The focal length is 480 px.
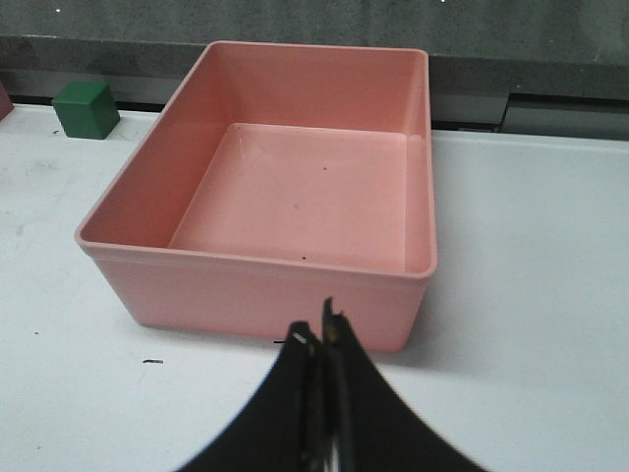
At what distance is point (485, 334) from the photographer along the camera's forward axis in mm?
384

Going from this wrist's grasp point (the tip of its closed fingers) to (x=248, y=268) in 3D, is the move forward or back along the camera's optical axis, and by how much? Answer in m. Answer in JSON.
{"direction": "forward", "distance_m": 0.198}

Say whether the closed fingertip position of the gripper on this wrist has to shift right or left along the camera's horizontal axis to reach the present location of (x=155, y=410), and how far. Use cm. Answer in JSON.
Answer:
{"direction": "left", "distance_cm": 11.3}

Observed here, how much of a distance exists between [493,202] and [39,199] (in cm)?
46.9

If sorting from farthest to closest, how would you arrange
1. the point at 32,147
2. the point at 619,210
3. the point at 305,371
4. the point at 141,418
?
the point at 32,147 → the point at 619,210 → the point at 141,418 → the point at 305,371

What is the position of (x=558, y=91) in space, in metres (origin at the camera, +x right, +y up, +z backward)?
(0.269, 0.144, -0.531)

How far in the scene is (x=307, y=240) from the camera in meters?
0.46

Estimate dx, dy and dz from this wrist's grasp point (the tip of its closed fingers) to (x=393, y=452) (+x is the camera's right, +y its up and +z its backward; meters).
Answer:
(0.008, 0.002, 0.052)

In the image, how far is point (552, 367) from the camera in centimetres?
36.3

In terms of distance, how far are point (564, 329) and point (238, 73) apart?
0.42m

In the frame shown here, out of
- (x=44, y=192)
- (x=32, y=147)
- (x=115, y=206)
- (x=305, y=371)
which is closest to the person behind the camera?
(x=305, y=371)

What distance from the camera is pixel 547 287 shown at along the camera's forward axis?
1.364ft

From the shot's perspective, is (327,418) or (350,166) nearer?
(327,418)

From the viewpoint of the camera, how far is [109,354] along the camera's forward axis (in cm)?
37.8

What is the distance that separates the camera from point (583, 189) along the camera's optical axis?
1.657 feet

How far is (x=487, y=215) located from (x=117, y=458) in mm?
377

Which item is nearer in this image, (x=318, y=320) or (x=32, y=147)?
(x=318, y=320)

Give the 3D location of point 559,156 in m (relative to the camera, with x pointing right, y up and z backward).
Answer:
(0.276, 0.075, -0.543)

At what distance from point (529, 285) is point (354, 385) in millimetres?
381

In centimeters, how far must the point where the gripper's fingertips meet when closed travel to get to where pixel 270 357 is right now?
26.9

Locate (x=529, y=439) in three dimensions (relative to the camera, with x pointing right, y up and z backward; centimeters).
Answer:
(14.5, -14.3, -32.6)

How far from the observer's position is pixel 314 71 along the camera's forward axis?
0.54 metres

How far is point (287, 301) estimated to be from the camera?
337mm

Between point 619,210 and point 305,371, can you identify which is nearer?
point 305,371

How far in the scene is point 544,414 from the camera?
1.108 ft

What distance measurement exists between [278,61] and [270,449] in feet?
1.71

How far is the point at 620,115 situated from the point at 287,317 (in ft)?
1.51
